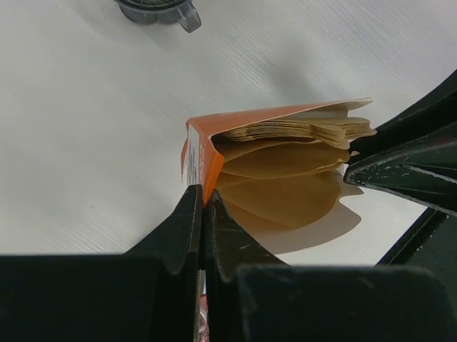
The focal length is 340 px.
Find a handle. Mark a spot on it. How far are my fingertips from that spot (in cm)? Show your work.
Where the fingertips would meet: pixel (202, 197), depth ≈ 14.9 cm
Handle: pixel (189, 19), depth ≈ 29.0 cm
Forward = object depth − fingertip depth = 29.0 − 14.9 = 14.1 cm
Right of the fingertips ≈ -1.0 cm
Down from the fingertips ≈ -13.5 cm
Total distance = √(forward² + right² + down²) = √(14.1² + (-1.0)² + (-13.5)²) = 19.5 cm
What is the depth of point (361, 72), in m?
0.382
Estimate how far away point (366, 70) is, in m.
0.382
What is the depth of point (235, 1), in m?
0.356
